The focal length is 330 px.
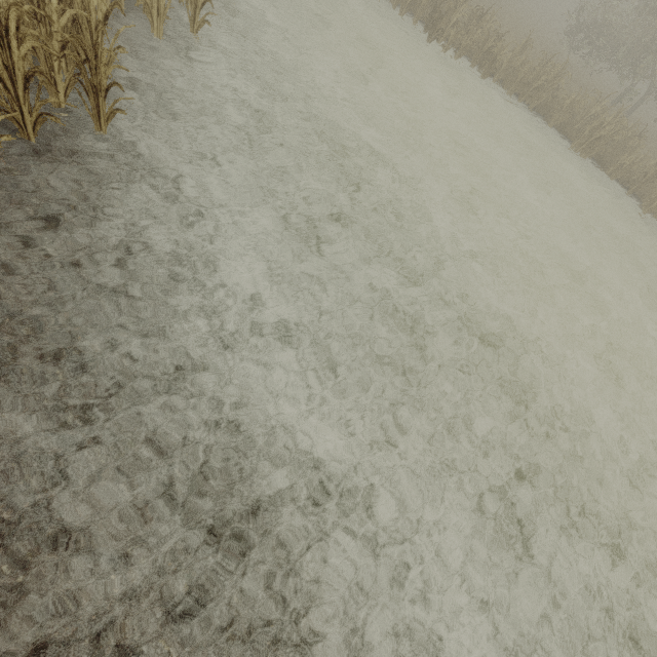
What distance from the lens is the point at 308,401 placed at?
417cm

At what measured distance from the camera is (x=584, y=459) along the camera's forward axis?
5934 millimetres

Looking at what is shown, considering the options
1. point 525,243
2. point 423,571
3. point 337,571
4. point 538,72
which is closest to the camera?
point 337,571

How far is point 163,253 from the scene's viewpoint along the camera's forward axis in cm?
429

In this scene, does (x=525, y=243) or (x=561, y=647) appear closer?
(x=561, y=647)

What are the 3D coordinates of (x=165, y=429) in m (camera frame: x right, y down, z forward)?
(-1.66, 1.03, 3.34)

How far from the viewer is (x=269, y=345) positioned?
4.31 metres

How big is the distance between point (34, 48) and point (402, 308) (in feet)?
19.8

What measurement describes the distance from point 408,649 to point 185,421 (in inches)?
128

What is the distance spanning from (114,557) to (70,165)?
182 inches

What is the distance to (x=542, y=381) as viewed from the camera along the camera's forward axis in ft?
21.5

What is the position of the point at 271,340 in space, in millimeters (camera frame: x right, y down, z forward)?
(-757, 157, 4363)

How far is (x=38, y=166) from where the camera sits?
4105 mm

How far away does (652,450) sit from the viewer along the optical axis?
702 centimetres

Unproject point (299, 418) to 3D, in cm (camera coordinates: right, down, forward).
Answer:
(-36, 110, 401)

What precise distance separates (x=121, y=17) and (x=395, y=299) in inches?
294

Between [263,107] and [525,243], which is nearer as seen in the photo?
[263,107]

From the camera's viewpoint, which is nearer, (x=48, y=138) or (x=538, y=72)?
(x=48, y=138)

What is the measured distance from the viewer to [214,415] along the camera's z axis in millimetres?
3605

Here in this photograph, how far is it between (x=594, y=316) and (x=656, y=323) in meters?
3.59

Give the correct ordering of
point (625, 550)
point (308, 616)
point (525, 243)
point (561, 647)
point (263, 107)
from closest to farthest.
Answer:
point (308, 616) < point (561, 647) < point (625, 550) < point (263, 107) < point (525, 243)

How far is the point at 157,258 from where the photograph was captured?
4.22 meters

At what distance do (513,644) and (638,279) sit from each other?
13317 millimetres
